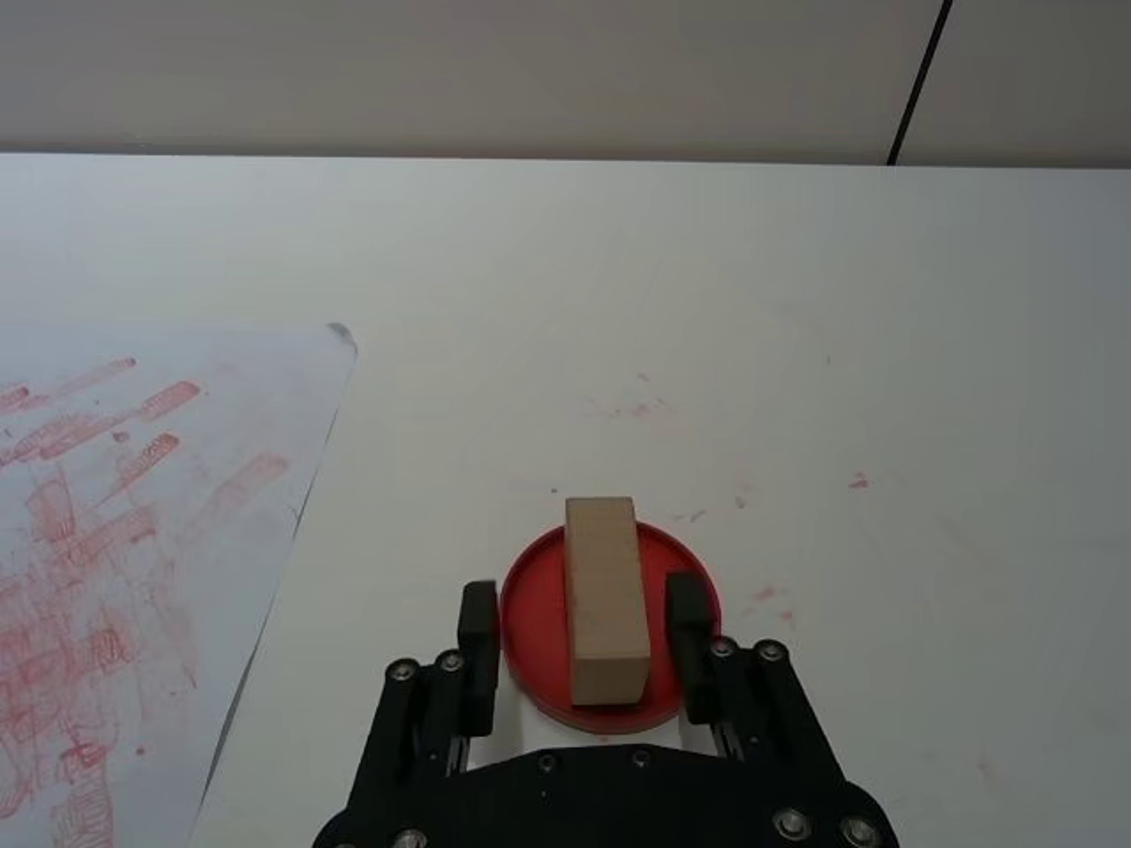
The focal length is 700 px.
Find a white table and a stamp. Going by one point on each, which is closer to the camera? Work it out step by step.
White table: pixel (796, 317), depth ≈ 29.5 cm
Stamp: pixel (601, 599), depth ≈ 16.5 cm
Compare the depths: 16.5 < 29.5
Answer: stamp
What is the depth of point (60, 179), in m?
0.365
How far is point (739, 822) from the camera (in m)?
0.098
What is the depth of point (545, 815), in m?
0.101
